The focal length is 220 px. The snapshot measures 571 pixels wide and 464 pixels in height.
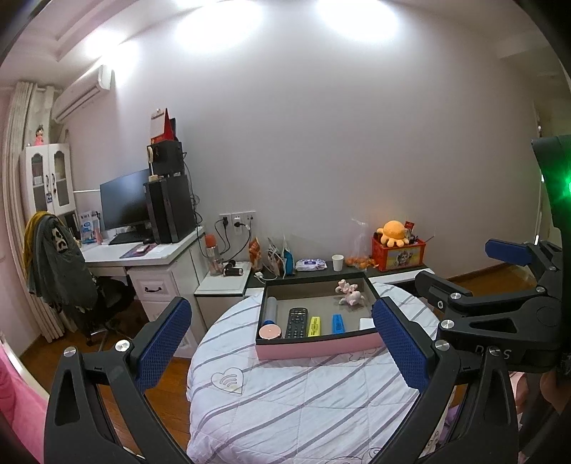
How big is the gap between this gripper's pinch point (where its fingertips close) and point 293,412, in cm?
28.3

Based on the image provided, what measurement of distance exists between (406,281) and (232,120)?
1.454 m

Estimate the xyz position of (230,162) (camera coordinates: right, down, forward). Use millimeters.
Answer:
(-317, -455, 1320)

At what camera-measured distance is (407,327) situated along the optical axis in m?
0.077

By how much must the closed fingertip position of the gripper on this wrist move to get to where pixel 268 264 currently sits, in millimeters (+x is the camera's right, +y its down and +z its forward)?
(-78, 162, 1309)

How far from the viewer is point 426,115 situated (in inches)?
45.48

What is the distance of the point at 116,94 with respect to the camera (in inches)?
45.30

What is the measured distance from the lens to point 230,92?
1.188 m

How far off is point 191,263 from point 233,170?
2.069ft

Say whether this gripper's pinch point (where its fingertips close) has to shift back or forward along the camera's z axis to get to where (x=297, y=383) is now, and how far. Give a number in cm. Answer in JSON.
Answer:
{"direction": "forward", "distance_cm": 19.5}

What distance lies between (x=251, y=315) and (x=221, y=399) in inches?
10.03

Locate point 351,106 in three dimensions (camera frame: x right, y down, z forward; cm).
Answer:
(45.7, -82.2, 118.6)

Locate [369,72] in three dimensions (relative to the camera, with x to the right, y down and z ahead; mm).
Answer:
(613, -1106, 1105)

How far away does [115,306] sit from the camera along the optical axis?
44.04 inches

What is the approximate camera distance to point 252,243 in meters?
1.375

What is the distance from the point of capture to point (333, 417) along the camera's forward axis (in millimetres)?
246

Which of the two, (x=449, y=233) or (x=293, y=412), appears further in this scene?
(x=449, y=233)

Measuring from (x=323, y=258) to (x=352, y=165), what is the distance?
0.647m

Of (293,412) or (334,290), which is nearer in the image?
(293,412)

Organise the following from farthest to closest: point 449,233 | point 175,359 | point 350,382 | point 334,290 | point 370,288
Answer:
1. point 449,233
2. point 175,359
3. point 334,290
4. point 370,288
5. point 350,382

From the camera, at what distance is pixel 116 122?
4.013ft

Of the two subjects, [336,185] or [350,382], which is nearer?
[350,382]

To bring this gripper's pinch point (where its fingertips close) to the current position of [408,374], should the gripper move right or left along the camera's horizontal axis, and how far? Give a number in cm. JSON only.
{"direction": "right", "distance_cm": 5.3}

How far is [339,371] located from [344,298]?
22.0 centimetres

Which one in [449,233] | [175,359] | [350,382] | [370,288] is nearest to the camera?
[350,382]

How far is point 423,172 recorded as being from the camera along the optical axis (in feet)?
4.170

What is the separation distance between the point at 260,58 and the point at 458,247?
2.111 m
